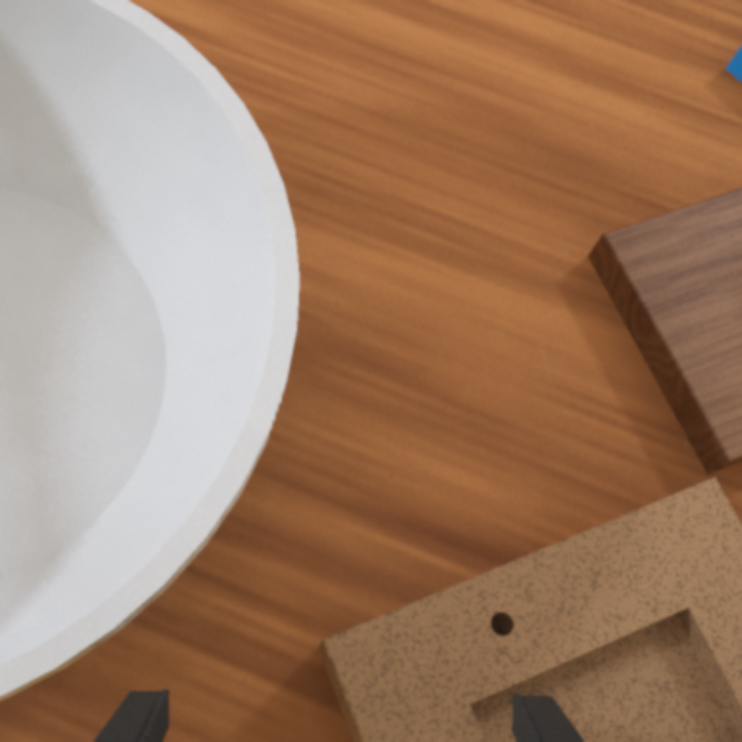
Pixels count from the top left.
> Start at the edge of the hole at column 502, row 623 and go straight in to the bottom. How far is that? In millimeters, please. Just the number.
9
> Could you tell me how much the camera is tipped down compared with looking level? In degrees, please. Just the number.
68
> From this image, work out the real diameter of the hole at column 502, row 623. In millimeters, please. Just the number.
5
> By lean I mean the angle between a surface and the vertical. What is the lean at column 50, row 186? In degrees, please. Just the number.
47
